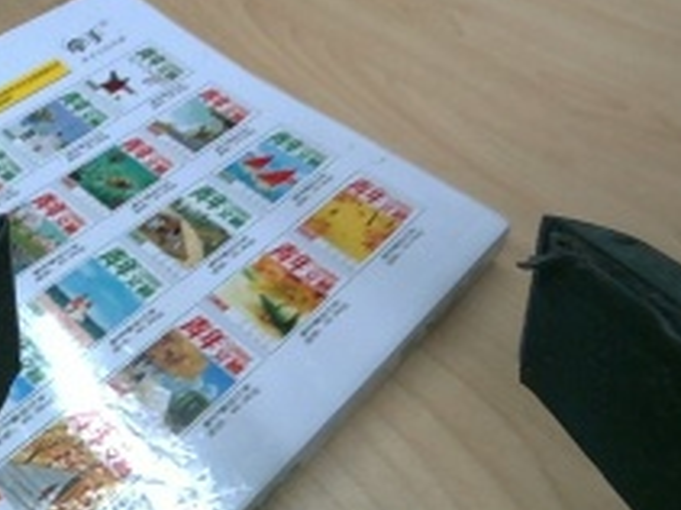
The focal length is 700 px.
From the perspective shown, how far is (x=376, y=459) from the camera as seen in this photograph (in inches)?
7.24

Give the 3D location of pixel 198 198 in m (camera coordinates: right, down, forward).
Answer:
(-0.043, -0.017, 0.210)

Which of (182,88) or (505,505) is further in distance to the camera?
(182,88)

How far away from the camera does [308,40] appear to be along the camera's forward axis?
304mm

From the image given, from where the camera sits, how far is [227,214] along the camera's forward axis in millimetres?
207

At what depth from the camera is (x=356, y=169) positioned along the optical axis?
226 millimetres

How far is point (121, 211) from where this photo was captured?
20.3 cm

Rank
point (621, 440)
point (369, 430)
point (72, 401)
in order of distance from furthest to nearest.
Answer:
point (369, 430) → point (72, 401) → point (621, 440)

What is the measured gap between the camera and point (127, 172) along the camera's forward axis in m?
0.213

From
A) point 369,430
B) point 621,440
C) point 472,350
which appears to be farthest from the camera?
point 472,350

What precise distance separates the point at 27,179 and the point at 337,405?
0.117m

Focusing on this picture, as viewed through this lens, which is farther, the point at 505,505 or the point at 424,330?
the point at 424,330

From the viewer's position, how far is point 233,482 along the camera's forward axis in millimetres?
160

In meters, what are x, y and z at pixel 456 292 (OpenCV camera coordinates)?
(0.031, 0.010, 0.208)

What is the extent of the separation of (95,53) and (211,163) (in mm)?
73

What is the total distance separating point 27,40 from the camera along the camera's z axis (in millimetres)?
246

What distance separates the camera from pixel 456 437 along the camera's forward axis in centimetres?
19.1

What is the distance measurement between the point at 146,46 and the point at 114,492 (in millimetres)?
167

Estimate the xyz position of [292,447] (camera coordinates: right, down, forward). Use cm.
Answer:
(-1.2, 4.5, 16.7)

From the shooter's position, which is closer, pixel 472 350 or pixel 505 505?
pixel 505 505

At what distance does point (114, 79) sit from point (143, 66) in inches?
0.49

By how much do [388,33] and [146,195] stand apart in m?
0.153

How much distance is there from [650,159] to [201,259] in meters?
0.170
